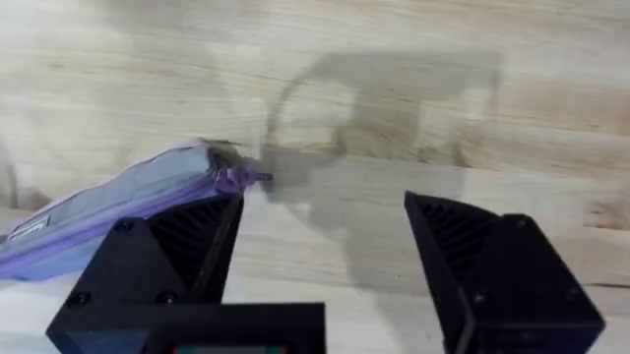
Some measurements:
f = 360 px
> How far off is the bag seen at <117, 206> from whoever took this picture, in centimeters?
Approximately 29.7 centimeters
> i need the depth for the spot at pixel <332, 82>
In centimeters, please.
Approximately 33.7 centimeters
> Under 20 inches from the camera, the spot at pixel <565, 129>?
Yes
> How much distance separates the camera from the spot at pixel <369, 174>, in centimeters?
Approximately 35.0 centimeters
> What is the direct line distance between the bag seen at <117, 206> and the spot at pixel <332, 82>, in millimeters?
Approximately 215 millimeters
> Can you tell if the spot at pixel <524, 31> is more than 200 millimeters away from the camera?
Yes
